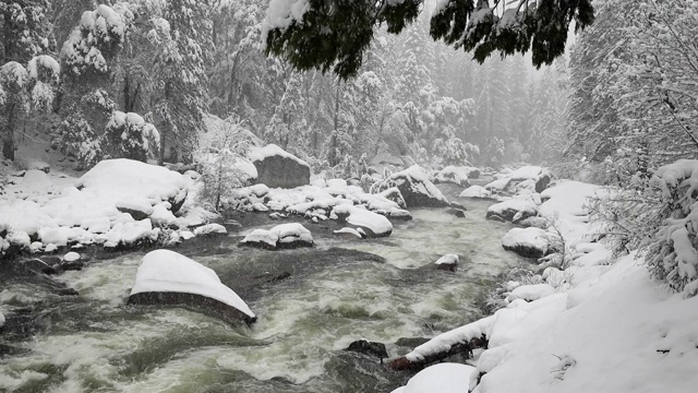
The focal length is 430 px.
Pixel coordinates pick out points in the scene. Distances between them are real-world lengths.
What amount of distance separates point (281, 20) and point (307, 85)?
30.4m

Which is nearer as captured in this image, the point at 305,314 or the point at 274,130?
the point at 305,314

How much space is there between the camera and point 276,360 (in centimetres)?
762

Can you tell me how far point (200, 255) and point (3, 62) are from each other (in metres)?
13.2

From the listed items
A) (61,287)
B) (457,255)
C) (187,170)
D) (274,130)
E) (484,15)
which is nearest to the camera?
(484,15)

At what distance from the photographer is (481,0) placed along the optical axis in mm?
3578

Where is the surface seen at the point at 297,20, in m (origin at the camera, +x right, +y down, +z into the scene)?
(-0.35, -1.17, 2.88)

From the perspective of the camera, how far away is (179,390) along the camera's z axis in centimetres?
650

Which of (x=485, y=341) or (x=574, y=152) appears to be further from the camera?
(x=574, y=152)

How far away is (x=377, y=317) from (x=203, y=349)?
3876 mm

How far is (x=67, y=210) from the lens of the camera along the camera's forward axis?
14.5 m

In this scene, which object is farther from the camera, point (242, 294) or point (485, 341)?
point (242, 294)

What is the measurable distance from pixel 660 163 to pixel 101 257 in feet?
43.8

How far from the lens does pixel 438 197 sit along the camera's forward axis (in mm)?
24766

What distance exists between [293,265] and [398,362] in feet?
19.9

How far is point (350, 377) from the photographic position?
7270 millimetres

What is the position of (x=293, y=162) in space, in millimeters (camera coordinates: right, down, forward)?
(-3242, -2022, 25422)

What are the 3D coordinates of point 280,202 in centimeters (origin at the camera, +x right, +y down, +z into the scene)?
(-338, 30, 2144)

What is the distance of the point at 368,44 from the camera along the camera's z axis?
3.33 meters

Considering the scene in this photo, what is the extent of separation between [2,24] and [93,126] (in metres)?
5.19

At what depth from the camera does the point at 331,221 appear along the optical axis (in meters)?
19.2

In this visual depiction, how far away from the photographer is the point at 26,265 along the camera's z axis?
431 inches

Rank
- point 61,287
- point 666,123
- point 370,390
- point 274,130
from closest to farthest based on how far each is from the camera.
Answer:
point 666,123
point 370,390
point 61,287
point 274,130
